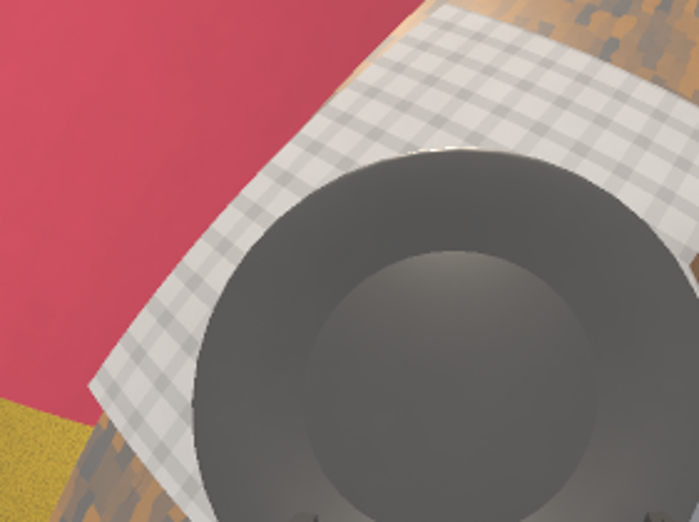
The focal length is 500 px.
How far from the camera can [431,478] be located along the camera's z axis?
0.186 m

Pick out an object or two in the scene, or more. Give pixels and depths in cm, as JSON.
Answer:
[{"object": "plate", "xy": [458, 401], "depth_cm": 19.7}]

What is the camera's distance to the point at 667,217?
20.9cm

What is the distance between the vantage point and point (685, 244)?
0.658 ft

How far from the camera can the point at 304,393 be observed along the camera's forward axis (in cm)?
21.9

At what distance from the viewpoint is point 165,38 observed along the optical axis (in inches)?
21.69

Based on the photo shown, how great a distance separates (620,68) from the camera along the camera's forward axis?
0.856 feet

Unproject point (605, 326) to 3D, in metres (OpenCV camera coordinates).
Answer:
(0.107, 0.027, 0.189)

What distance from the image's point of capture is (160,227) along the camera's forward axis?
0.678 meters

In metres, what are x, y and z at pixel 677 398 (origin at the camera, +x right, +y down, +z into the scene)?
(0.126, 0.052, 0.158)

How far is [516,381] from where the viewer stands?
0.635 ft
